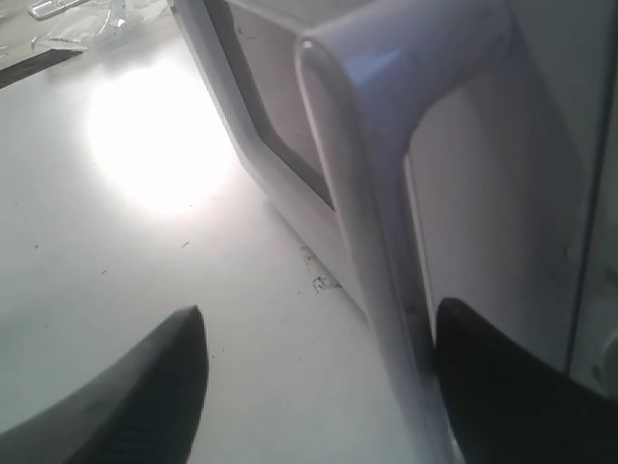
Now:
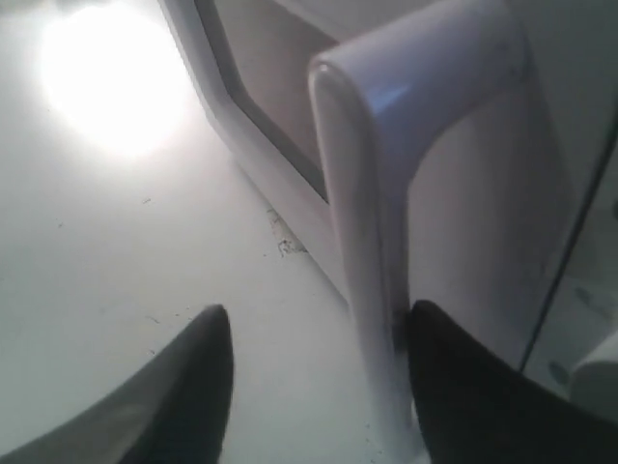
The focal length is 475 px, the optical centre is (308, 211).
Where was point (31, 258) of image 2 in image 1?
[74, 305]
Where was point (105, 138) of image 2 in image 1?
[146, 188]
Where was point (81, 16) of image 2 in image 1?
[127, 80]
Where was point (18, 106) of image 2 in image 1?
[68, 163]
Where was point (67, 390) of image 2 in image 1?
hidden
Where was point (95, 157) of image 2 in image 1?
[136, 205]
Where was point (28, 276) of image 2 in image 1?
[71, 323]
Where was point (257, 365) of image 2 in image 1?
[294, 408]
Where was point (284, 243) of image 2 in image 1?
[318, 279]
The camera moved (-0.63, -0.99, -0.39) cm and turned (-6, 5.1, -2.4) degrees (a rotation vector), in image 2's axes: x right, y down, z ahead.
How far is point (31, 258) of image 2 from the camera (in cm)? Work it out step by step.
Same point in image 1: (74, 305)
Lens distortion: small
With the camera's turn undone = (74, 305) rotated by (6, -5.1, 2.4) degrees = (20, 246)
Disparity in y = 246 − 258 = -12 px
Pixels from centre = 246 − 211 = 35 px
Depth = (focal length × move down − pixels from centre × move ahead) ÷ disparity = (475 × (-0.99) − 35 × (-0.39)) ÷ (-12) = (-470.25 − (-13.65)) ÷ (-12) = -456.6 ÷ (-12) = 38.1 cm
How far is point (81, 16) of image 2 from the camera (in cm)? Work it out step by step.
Same point in image 1: (127, 80)
Lens distortion: small
With the camera's turn undone = (127, 80) rotated by (6, -5.1, 2.4) degrees = (76, 9)
Disparity in y = 9 − 16 = -7 px, too small to triangulate
Depth ≈ 68.6 cm
